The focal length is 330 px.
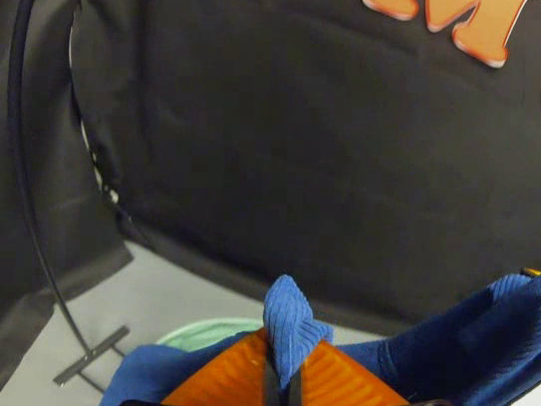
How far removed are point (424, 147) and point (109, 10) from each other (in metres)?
0.854

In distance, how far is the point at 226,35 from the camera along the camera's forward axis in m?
0.594

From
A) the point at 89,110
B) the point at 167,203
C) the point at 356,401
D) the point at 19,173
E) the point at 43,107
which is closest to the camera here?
the point at 356,401

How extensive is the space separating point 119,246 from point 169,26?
2.467 feet

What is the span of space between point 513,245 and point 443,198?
13.03 inches

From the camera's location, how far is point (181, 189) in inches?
34.10

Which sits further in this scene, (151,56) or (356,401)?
(151,56)

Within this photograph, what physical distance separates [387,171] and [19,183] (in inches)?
28.64

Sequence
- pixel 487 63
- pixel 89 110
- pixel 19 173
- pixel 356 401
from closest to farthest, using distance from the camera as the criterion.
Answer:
pixel 356 401, pixel 19 173, pixel 487 63, pixel 89 110

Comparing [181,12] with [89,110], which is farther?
[89,110]

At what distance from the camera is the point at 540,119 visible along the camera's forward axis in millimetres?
543

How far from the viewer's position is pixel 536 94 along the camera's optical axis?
510 millimetres

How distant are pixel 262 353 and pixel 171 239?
36.92 inches

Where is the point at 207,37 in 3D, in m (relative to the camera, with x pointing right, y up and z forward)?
(-0.143, 0.409, 0.603)

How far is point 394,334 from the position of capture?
3.538 ft

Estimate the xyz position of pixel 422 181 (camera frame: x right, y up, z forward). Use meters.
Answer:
(0.375, 0.058, 0.721)

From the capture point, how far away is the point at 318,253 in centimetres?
92.0

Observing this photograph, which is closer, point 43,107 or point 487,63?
point 487,63

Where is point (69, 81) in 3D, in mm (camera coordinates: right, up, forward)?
(-511, 333, 628)

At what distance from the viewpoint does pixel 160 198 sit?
2.958ft

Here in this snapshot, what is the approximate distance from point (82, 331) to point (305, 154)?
0.804 meters

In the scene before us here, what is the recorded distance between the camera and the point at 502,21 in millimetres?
426

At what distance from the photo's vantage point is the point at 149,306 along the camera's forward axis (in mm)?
850
